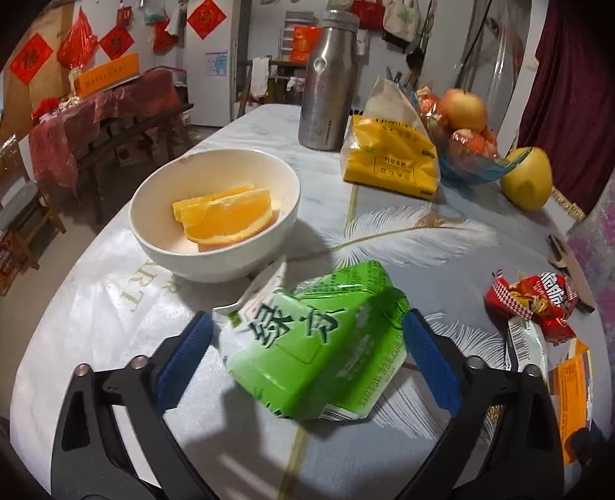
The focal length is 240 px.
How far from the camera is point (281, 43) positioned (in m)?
1.512

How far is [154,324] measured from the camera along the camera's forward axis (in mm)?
130

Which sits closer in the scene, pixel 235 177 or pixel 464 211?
pixel 235 177

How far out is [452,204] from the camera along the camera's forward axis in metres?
0.281

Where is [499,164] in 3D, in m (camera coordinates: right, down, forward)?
(0.304, -0.131, 0.268)

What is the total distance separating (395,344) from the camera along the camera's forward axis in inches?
4.33

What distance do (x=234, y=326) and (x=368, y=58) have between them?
232.3cm

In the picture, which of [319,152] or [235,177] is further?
[319,152]

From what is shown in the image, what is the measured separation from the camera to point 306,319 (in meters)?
0.095

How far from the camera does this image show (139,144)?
1.456m

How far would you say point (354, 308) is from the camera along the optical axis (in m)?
0.097

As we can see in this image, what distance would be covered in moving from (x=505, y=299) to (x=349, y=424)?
14.9cm

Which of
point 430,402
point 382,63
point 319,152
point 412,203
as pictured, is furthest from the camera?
point 382,63

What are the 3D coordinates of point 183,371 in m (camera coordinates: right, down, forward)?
(-0.047, 0.047, 0.071)

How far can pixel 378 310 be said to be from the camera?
0.104 m

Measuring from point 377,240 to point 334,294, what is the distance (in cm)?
12.0

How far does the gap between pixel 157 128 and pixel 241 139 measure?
5.633 feet

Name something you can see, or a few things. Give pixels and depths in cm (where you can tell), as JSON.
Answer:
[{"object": "crumpled green carton", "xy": [319, 346], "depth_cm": 8.7}, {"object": "white bowl", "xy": [154, 239], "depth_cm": 13.8}, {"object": "steel bottle", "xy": [327, 85], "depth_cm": 26.5}, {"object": "blue glass dish", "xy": [469, 171]}, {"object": "pomelo", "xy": [527, 179]}, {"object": "yellow bag", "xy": [388, 158], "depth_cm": 25.9}]
